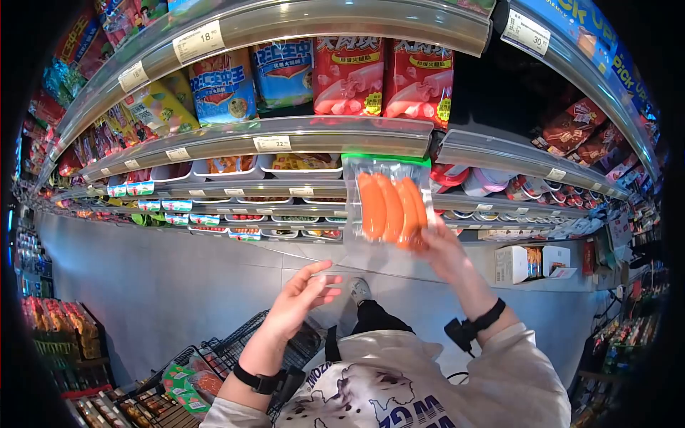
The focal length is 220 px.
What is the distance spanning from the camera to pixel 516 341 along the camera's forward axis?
226mm

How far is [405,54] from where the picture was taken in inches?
9.12

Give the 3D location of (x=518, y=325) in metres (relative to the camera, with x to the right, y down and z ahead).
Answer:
(0.292, 0.182, 0.248)

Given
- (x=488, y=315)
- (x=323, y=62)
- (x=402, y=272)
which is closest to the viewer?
(x=323, y=62)

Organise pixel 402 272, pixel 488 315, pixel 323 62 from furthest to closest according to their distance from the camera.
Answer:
pixel 402 272, pixel 488 315, pixel 323 62

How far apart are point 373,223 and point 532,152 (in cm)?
35.9

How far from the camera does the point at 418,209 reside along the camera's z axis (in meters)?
0.37

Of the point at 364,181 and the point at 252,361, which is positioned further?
the point at 364,181

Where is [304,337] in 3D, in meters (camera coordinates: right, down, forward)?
(-0.251, 0.762, 1.229)

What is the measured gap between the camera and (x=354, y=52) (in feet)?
0.75

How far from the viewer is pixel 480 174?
1.765 ft

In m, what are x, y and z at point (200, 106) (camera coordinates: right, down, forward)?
(-0.255, -0.197, 0.291)

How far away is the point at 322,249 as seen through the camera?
1372mm

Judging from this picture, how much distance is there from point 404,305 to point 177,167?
125.7 centimetres

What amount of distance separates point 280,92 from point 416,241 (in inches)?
13.26

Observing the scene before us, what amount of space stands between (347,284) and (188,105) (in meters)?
1.28

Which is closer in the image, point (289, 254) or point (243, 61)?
point (243, 61)

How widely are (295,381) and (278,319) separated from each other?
0.404 feet

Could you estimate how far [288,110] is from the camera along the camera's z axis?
1.142 feet

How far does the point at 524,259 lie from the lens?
117.9cm

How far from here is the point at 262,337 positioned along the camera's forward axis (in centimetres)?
26.5

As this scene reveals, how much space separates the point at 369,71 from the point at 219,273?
1.75 m
